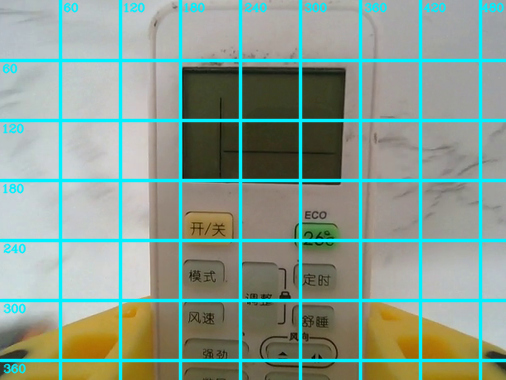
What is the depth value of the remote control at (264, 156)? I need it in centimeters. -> Looks like 7.7 cm.
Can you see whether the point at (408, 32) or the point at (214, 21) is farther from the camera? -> The point at (408, 32), by depth.
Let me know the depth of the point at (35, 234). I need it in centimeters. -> I'd say 17.3 cm.
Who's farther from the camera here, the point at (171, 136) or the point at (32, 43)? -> That's the point at (32, 43).
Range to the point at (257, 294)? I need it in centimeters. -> 7.9 cm.
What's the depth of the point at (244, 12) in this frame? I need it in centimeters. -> Close to 7.4 cm.
